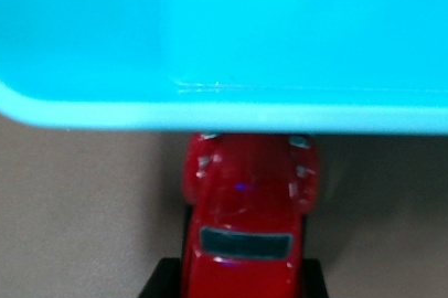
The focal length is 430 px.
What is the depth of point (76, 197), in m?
0.16
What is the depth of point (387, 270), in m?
0.17
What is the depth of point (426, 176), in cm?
17.2
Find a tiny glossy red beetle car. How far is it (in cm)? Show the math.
Pixel: (251, 185)
Edge pixels: (183, 259), (299, 266)
Apparent span = √((299 − 183)² + (266 − 259)²) = 116 px
Real span ≈ 3.7 cm
Distance from the camera = focal length × real span ÷ apparent span = 430 × 3.7 ÷ 116 = 13.7 cm
